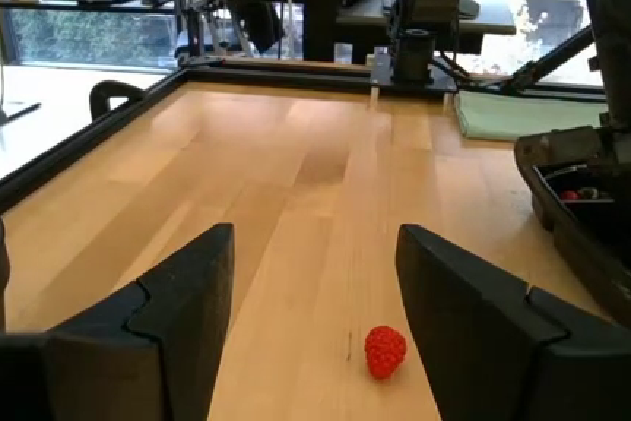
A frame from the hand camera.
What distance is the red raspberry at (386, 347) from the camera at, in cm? 28.2 cm
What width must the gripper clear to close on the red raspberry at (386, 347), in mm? 23 mm
